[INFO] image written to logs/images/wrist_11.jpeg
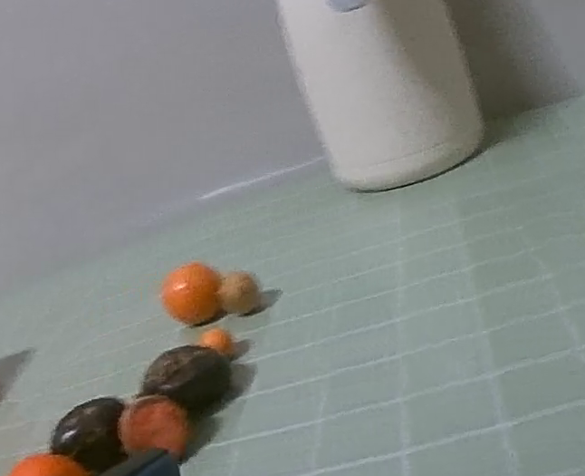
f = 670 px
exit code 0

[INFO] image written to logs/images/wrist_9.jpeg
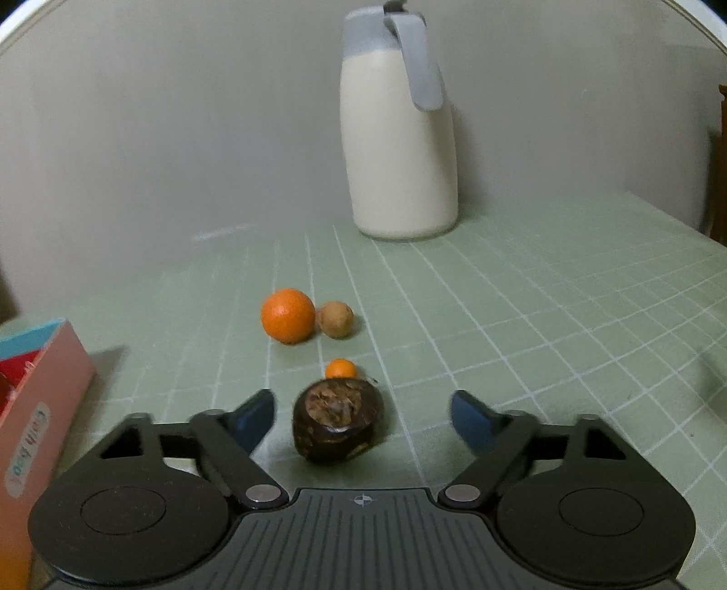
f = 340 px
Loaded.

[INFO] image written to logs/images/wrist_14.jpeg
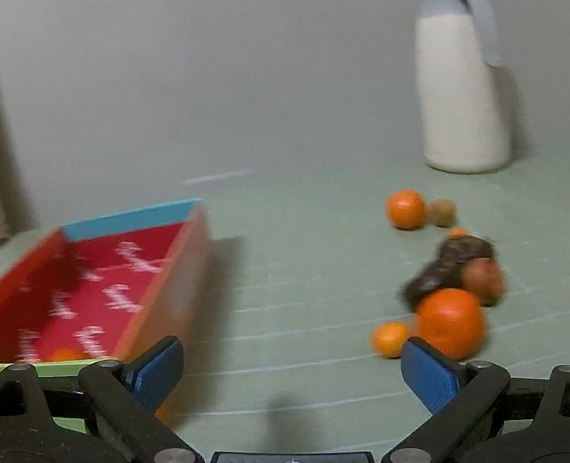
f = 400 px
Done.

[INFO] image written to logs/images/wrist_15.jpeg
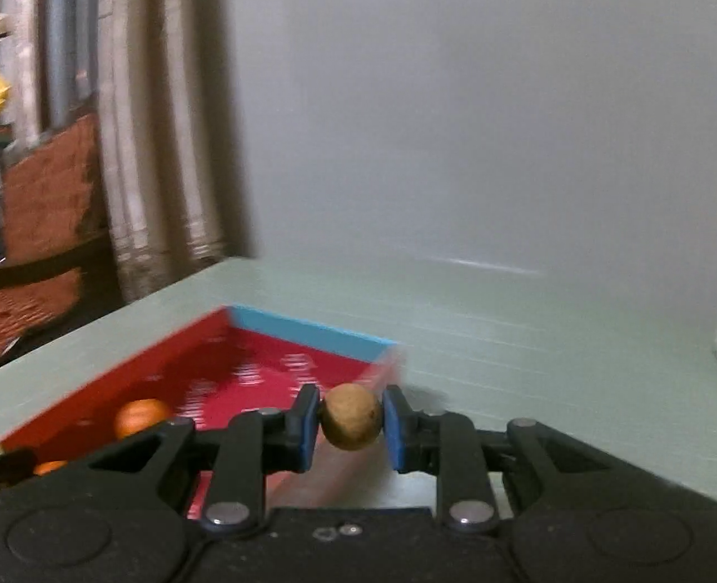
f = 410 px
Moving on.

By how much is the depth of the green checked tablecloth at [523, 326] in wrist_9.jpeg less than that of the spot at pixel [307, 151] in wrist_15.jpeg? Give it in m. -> 0.39
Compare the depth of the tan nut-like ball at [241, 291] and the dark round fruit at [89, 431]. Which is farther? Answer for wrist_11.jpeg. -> tan nut-like ball
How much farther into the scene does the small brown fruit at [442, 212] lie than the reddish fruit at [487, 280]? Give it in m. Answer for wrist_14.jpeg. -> 0.13
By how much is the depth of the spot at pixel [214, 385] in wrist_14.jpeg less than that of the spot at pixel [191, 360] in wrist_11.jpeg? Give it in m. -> 0.10
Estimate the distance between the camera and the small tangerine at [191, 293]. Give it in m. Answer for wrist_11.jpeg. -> 0.42
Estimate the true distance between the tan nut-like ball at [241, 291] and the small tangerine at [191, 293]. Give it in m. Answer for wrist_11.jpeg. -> 0.03
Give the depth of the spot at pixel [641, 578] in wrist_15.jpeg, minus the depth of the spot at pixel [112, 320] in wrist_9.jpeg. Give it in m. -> -0.29
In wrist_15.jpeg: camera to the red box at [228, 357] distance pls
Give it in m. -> 0.37
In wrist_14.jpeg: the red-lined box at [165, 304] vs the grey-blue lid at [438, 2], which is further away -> grey-blue lid
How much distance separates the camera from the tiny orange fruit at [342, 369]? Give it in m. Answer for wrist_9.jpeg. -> 0.19
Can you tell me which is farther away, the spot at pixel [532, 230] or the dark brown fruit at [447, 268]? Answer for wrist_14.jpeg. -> spot at pixel [532, 230]
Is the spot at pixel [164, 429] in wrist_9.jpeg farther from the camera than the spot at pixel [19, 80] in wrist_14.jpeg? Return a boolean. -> false
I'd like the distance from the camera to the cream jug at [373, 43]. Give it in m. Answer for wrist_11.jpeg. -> 0.48
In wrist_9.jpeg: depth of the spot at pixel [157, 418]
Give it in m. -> 0.19
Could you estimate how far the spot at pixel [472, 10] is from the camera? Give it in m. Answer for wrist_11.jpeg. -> 0.59
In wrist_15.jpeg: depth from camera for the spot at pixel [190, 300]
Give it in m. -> 0.54
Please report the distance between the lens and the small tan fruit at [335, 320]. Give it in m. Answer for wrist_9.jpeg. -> 0.23
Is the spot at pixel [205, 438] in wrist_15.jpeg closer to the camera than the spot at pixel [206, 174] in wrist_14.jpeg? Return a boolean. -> true
